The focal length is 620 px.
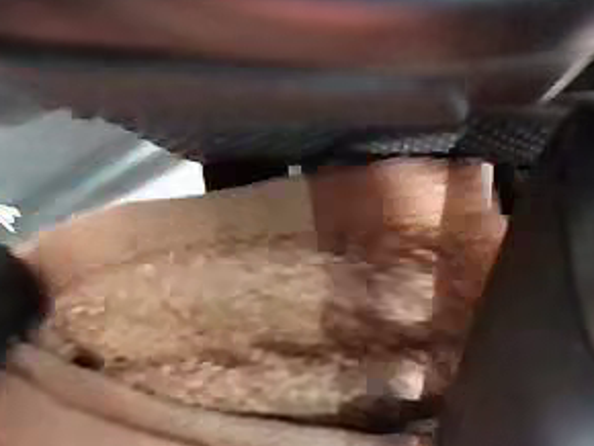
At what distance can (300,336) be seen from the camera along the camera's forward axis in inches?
3.53

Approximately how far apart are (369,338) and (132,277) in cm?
3.8

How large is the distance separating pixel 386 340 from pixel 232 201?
30mm

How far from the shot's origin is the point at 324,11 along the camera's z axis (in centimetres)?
5.5

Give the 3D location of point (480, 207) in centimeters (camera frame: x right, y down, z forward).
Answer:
(2.5, -0.2, 8.3)

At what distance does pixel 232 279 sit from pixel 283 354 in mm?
13

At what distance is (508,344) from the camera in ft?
0.21

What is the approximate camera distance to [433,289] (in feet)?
0.28

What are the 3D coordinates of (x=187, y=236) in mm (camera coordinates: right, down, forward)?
(-16, 2, 97)

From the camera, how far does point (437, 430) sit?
0.08 meters

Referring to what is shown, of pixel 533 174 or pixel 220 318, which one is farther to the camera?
pixel 220 318

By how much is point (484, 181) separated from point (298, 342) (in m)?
0.04

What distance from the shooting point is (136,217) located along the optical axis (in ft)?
0.34

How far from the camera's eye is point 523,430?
61 mm

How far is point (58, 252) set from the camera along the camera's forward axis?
0.11 m

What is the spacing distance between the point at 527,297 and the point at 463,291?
0.080ft

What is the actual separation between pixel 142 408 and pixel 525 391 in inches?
2.37

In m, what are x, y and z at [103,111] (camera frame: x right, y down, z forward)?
(-0.019, -0.011, 0.071)

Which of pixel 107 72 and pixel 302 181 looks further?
pixel 302 181

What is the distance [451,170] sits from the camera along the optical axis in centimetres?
8.2
